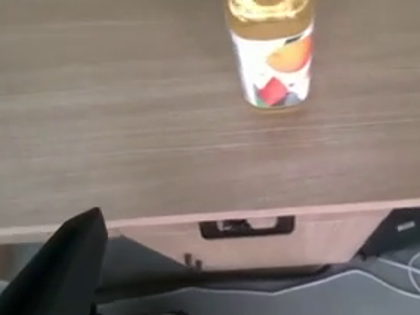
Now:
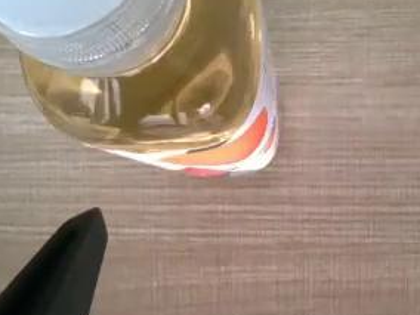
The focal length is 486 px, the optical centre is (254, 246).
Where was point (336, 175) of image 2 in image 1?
[324, 100]
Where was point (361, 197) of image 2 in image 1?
[339, 110]
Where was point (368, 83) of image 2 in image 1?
[336, 53]
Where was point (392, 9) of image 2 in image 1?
[344, 18]
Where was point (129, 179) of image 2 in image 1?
[210, 111]
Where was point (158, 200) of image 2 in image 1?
[228, 121]
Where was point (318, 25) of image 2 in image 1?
hidden
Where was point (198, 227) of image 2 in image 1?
[252, 132]
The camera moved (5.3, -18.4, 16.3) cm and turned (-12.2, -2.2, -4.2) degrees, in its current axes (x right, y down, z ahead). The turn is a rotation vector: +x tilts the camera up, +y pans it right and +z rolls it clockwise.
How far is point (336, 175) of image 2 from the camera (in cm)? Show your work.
Match in image 1: (324, 100)
Lens distortion: small
With the camera's turn undone = (324, 100) rotated by (12.2, 2.2, 4.2) degrees = (366, -17)
Shift in y = -17 - 175 = -192 px
Pixels from centre = -17 - 246 = -263 px
Depth = (focal length * move down - pixels from centre * move ahead) / shift = (486 * (-18.4) - (-263) * 16.3) / (-192) = (-8942.4 - (-4286.9)) / (-192) = -4655.5 / (-192) = 24.2 cm
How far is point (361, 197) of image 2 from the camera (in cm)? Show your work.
Match in image 1: (339, 110)
Lens distortion: small
With the camera's turn undone = (339, 110) rotated by (12.2, 2.2, 4.2) degrees = (382, -4)
Shift in y = -4 - 197 = -201 px
Pixels from centre = -4 - 246 = -250 px
Depth = (focal length * move down - pixels from centre * move ahead) / shift = (486 * (-18.4) - (-250) * 16.3) / (-201) = (-8942.4 - (-4075)) / (-201) = -4867.4 / (-201) = 24.2 cm
